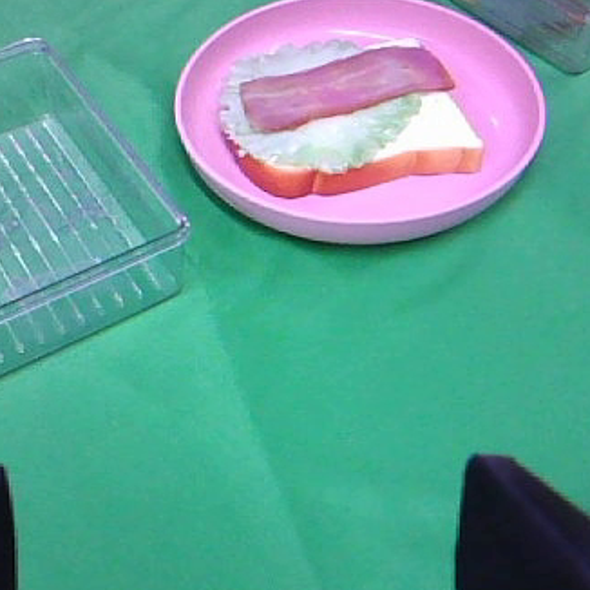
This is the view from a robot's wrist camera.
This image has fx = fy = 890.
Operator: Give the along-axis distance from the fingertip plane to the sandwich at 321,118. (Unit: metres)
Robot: 0.407 metres.
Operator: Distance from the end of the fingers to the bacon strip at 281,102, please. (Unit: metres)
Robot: It's 0.418 metres.
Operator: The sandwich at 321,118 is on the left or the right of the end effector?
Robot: Right!
